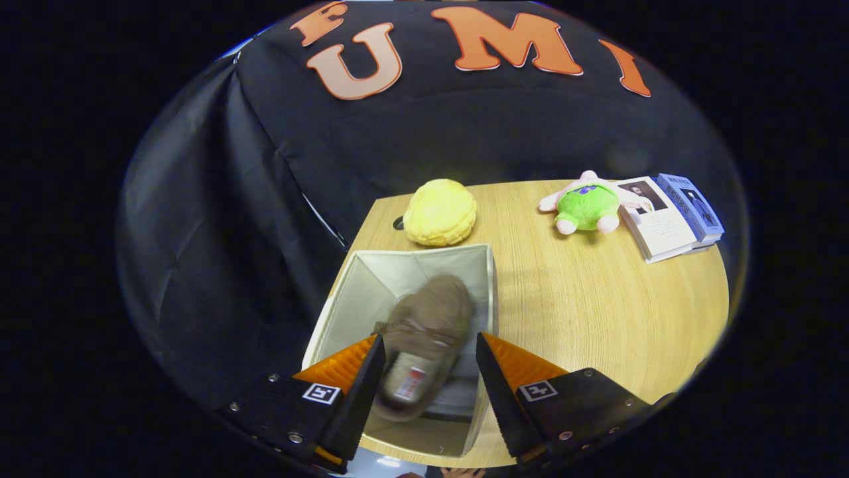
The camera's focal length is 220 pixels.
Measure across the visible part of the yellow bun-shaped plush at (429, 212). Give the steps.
Physical size ≈ 14.6 cm
Opposite edges: (404, 212), (476, 212)
Apparent size = 476 − 404 = 72 px
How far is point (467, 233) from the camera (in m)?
0.444
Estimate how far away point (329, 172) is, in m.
0.735
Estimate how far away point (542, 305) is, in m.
0.325
